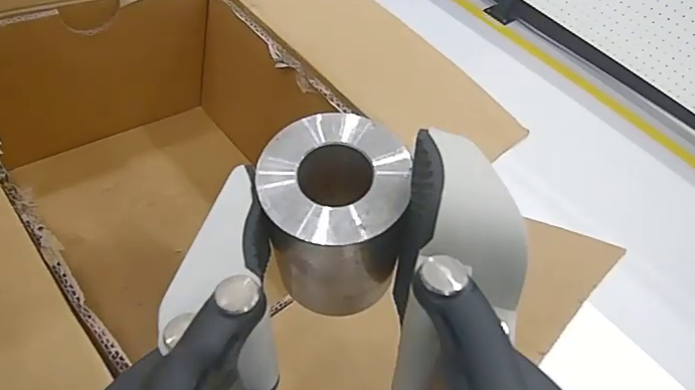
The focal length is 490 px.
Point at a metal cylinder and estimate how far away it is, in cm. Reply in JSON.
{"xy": [331, 180], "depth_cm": 12.3}
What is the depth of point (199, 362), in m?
0.074
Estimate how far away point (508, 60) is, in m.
2.122
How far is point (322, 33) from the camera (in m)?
0.427
